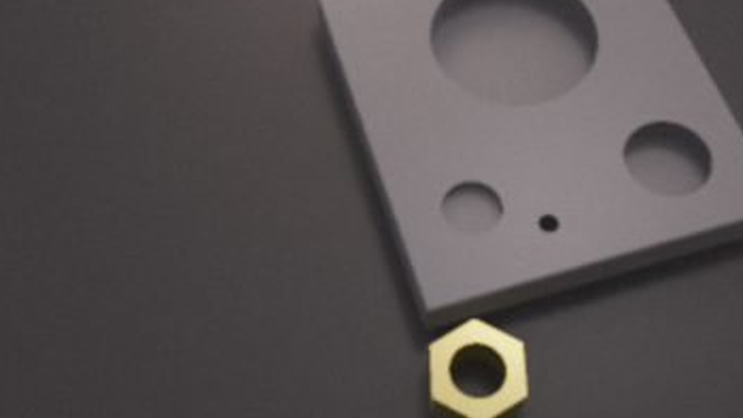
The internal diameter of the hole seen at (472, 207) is 1.4 cm.
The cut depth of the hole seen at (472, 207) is 0.3 cm.
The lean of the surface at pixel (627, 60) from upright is 90 deg.
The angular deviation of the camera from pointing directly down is 27 deg.
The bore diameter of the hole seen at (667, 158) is 2.0 cm.
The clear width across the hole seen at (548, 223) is 0.5 cm.
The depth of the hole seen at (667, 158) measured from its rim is 0.7 cm.
